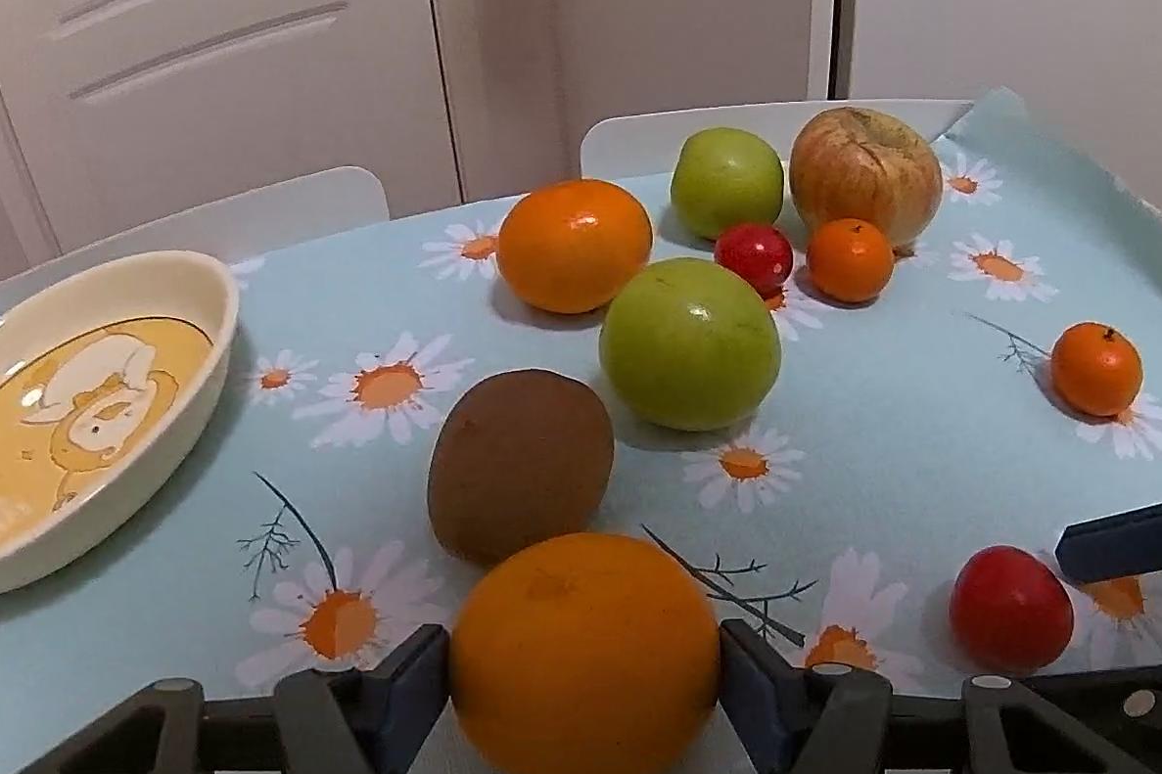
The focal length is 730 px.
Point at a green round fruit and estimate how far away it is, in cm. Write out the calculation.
Position in the image: (688, 341)
Edge pixels: (627, 284), (752, 409)
Size in the image = √((752 − 627)² + (409 − 284)²) = 177 px
True size ≈ 5.3 cm
Depth = focal length × true size ÷ size in the image = 730 × 5.3 ÷ 177 = 21.9 cm
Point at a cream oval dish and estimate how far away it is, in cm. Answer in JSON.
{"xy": [57, 420], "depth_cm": 25.8}
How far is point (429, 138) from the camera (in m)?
1.134
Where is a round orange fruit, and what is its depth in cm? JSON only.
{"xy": [851, 252], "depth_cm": 27.0}
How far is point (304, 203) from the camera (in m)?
0.335
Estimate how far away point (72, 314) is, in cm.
29.8
